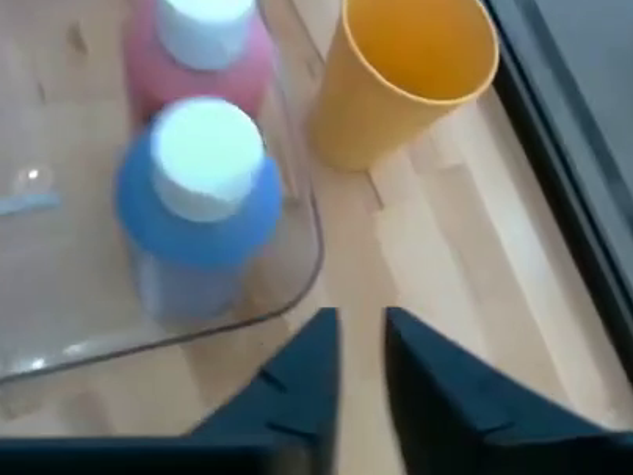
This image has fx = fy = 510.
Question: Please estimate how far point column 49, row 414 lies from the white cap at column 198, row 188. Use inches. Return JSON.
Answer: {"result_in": 6.7}

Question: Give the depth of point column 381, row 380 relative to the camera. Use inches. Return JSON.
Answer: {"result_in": 11.6}

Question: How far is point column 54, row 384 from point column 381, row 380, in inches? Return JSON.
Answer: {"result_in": 6.8}

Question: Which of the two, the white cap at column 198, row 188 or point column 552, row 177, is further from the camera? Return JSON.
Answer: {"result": "point column 552, row 177"}

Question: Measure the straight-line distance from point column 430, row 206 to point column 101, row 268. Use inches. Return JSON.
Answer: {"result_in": 8.1}

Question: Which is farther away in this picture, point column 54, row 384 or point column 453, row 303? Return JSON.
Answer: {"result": "point column 453, row 303"}

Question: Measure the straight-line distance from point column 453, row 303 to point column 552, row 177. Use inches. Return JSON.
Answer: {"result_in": 4.8}

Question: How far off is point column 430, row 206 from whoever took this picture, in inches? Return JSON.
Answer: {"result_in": 13.3}

